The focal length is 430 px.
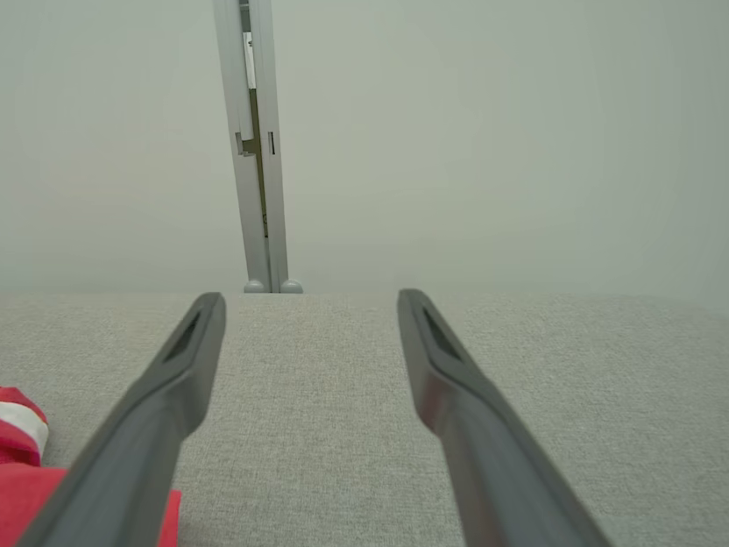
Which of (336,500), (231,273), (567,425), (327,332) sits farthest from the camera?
(231,273)

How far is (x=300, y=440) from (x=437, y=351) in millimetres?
212

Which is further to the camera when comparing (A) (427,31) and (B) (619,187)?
(B) (619,187)

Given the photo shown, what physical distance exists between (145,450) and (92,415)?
0.27 metres

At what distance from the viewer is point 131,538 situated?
0.06 metres

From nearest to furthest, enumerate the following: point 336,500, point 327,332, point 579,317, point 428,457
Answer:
point 336,500
point 428,457
point 327,332
point 579,317

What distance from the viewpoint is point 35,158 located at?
0.67 metres

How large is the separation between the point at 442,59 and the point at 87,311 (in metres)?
0.56

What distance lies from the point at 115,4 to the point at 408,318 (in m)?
0.72

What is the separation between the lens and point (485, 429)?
7.4 cm

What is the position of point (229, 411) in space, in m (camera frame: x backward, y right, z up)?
(-0.289, -0.092, -0.096)

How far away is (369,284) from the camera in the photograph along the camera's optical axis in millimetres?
776

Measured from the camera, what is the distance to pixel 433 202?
0.72 m

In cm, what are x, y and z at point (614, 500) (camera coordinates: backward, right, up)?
(-25.4, 13.4, -12.2)

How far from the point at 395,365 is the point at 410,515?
0.12 metres

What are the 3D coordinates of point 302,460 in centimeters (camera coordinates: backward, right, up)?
(-26.0, -3.7, -11.3)

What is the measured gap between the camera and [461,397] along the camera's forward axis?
3.16 inches

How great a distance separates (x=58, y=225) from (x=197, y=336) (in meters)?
0.83

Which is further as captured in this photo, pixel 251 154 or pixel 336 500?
pixel 251 154

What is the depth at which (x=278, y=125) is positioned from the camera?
0.66 metres

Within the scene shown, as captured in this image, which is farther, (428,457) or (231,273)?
(231,273)

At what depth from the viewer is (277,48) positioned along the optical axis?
616 mm

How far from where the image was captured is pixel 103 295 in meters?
0.46
